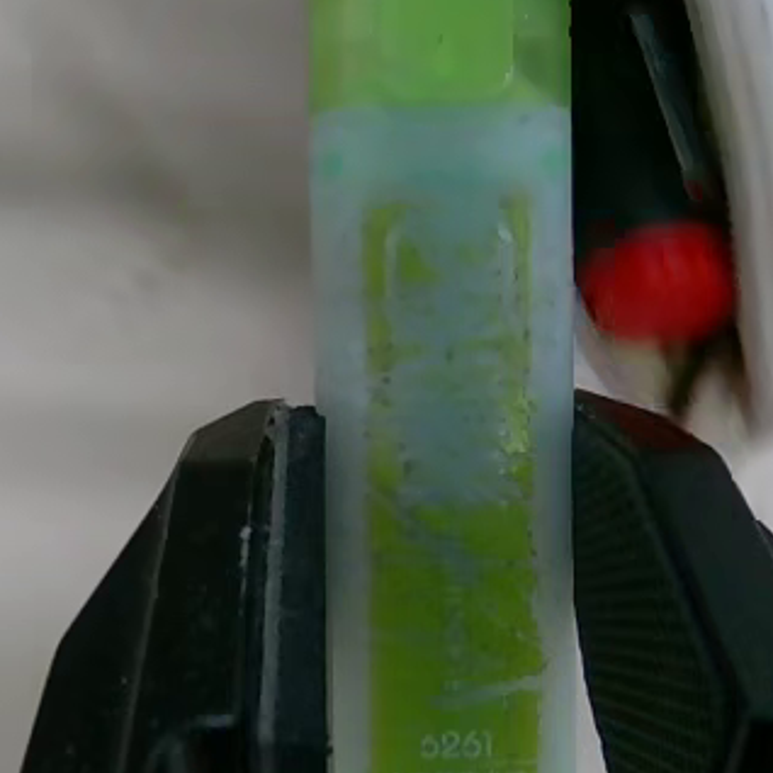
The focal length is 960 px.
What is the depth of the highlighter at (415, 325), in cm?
9.0
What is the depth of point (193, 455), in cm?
7.8
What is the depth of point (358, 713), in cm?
9.0
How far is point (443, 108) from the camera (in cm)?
8.7
